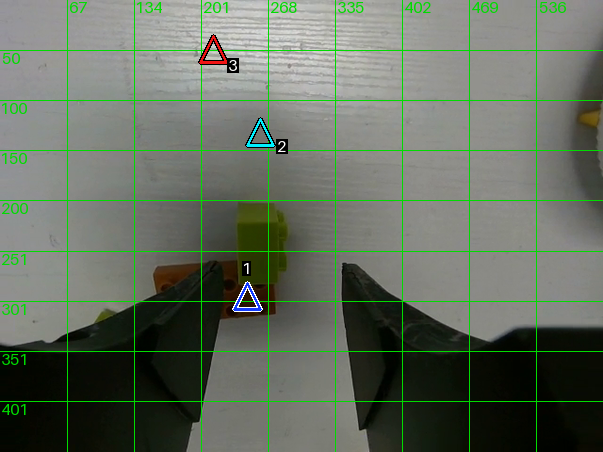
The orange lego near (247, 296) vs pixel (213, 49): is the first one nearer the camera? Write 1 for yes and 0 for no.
0
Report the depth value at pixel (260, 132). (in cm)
18 centimetres
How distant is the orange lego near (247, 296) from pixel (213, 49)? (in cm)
13 centimetres
